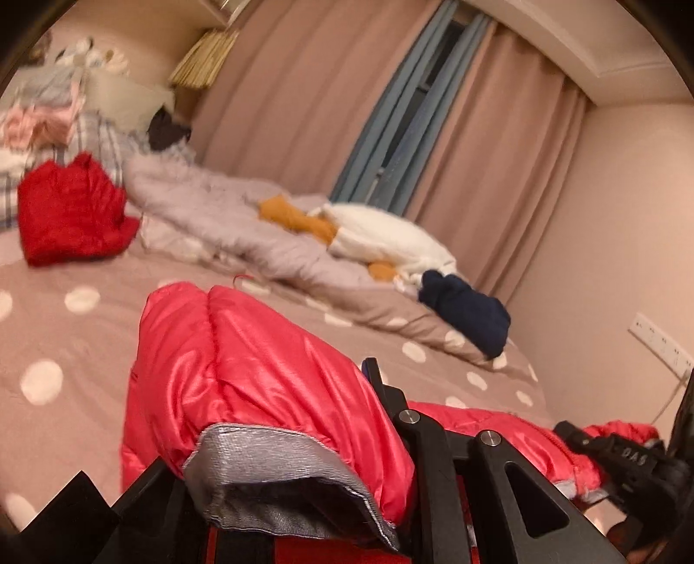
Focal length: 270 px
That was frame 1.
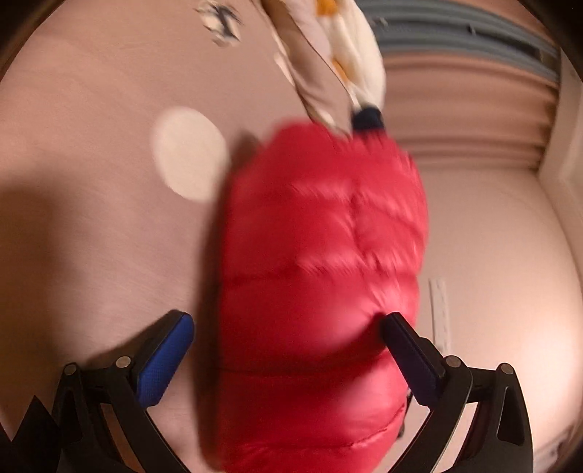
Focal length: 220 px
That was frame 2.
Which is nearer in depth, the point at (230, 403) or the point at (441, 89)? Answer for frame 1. The point at (230, 403).
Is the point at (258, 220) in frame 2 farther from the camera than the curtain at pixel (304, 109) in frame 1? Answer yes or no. No.
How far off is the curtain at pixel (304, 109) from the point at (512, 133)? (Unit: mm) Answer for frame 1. Roughly 1142 mm.
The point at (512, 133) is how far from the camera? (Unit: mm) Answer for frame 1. Roughly 1066 mm.
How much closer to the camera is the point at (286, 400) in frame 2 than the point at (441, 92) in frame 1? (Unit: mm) 925 mm.
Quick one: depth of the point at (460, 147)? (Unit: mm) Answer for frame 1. Roughly 1127 mm.
